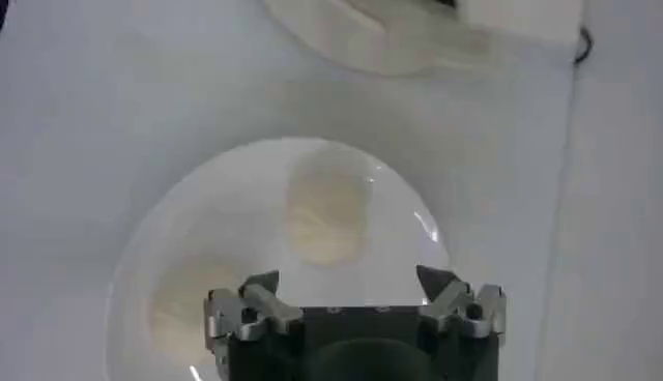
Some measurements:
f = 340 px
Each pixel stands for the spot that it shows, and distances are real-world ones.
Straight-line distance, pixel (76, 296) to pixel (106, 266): 30 mm.
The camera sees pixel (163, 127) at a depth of 285 mm.
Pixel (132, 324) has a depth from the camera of 264 mm.
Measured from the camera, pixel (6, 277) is 248 mm away.
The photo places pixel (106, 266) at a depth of 269 mm.
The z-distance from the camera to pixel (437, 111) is 377 mm.
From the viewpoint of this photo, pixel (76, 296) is 262 mm away.
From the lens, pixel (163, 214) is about 266 mm away.
